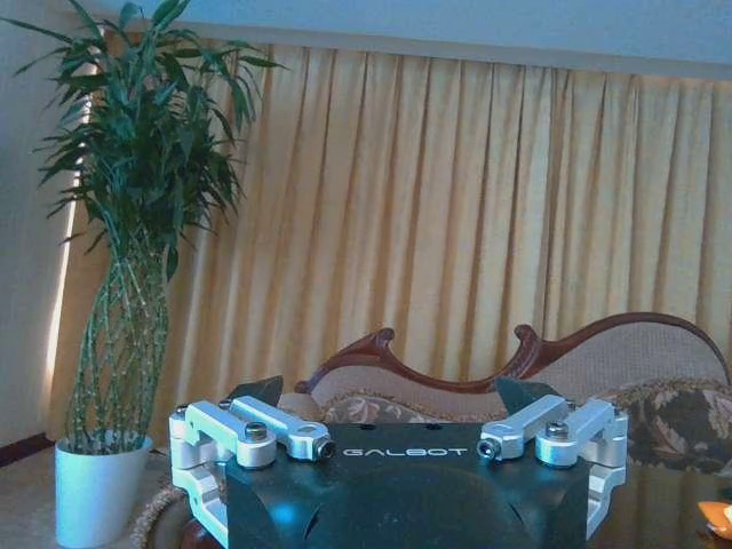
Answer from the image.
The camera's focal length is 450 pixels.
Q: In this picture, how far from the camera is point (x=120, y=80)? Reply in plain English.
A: The estimated depth of point (x=120, y=80) from the camera is 1.649 meters.
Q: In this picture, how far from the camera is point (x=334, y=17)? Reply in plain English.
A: The estimated depth of point (x=334, y=17) from the camera is 2.085 meters.
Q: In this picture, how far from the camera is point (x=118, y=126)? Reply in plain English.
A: The estimated depth of point (x=118, y=126) from the camera is 1.644 meters.
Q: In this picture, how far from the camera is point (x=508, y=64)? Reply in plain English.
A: The estimated depth of point (x=508, y=64) from the camera is 2.401 meters.
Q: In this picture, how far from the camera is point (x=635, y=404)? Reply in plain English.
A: The estimated depth of point (x=635, y=404) from the camera is 1.504 meters.
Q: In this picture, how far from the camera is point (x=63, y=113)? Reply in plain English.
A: The estimated depth of point (x=63, y=113) from the camera is 2.317 meters.
